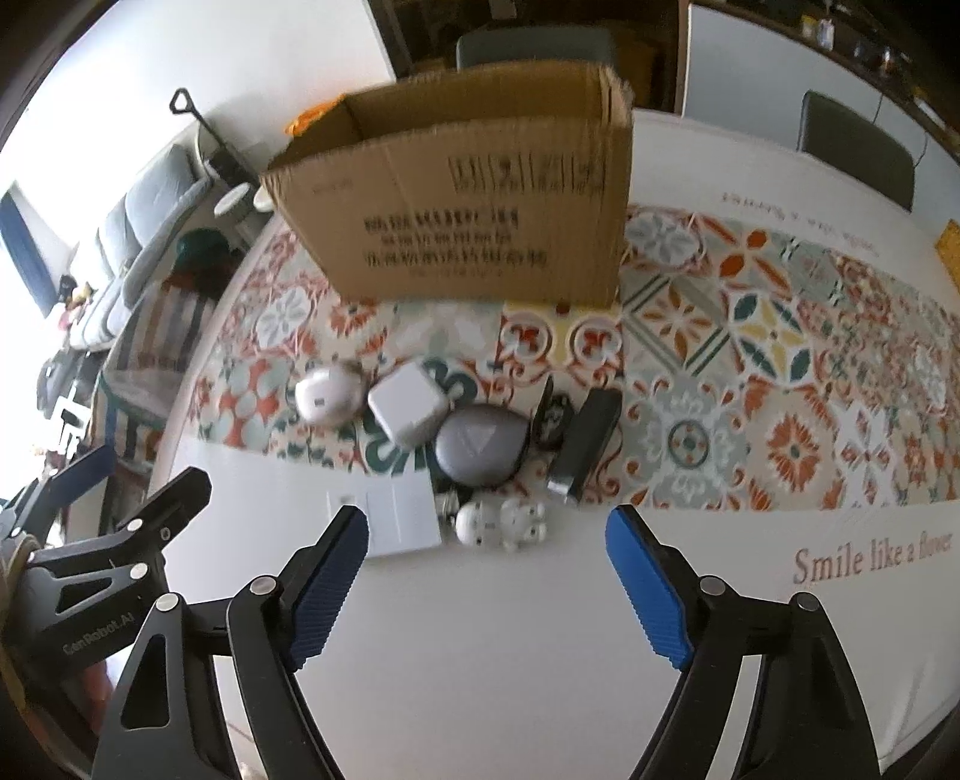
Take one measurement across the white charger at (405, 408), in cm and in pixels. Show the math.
Physical span ≈ 4.5 cm
Edge pixels: (382, 429), (436, 383)
Apparent span = √((436 - 382)² + (429 - 383)²) = 71 px
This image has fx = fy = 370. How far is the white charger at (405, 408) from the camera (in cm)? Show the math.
Distance from the camera = focal length · physical span / apparent span = 370 · 4.5 / 71 = 23.5 cm
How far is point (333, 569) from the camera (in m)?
0.09
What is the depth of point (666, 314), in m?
0.26
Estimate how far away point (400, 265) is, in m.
0.25
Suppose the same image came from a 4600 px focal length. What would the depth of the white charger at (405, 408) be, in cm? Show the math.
Distance from the camera = focal length · physical span / apparent span = 4600 · 4.5 / 71 = 291.5 cm
